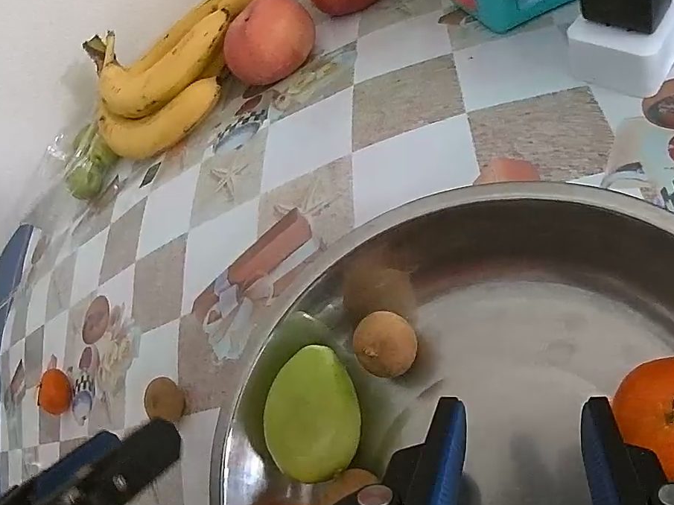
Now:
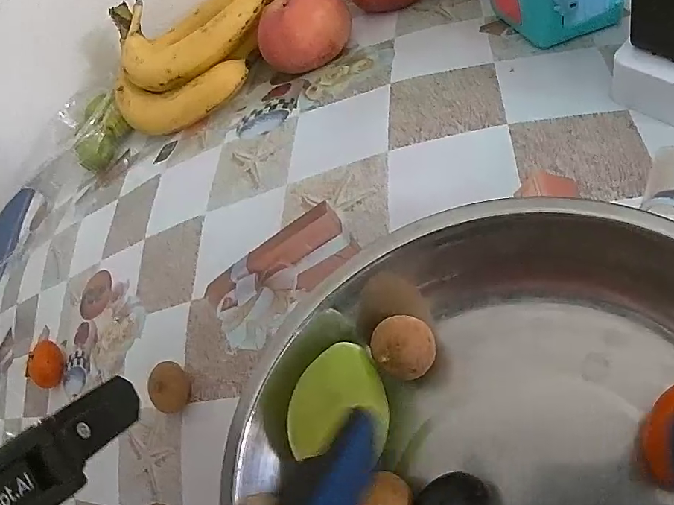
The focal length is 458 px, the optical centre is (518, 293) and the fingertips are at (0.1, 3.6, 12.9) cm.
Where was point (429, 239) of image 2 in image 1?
[385, 237]
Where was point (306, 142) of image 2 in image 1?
[275, 152]
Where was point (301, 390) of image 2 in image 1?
[272, 396]
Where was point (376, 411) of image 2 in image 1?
[343, 411]
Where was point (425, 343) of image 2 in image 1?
[407, 338]
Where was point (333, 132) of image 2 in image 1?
[300, 139]
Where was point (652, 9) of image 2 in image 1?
out of view
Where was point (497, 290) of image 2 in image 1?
[459, 281]
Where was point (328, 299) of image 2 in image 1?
[294, 305]
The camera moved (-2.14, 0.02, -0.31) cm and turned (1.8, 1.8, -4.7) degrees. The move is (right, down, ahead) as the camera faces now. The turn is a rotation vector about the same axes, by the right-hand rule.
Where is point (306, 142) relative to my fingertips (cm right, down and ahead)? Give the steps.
Same point in image 1: (275, 152)
Lens distortion: too large to triangulate
Estimated depth ≈ 25.3 cm
Right of the camera ≈ -13.3 cm
Down from the camera ≈ -9.5 cm
From the fingertips = (right, down, depth) - fingertips = (-13.3, -9.5, 25.3) - (0.1, 3.6, 12.9) = (-13.4, -13.1, 12.4) cm
Would closing now pinch that exact spot? no
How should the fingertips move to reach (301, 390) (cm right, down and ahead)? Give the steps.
Same point in image 1: (272, 396)
Lens distortion: too large to triangulate
Estimated depth ≈ 15.5 cm
Right of the camera ≈ -8.2 cm
Down from the camera ≈ 3.6 cm
From the fingertips = (right, down, depth) - fingertips = (-8.2, 3.6, 15.5) - (0.1, 3.6, 12.9) = (-8.3, 0.0, 2.6) cm
Would closing now pinch that exact spot? no
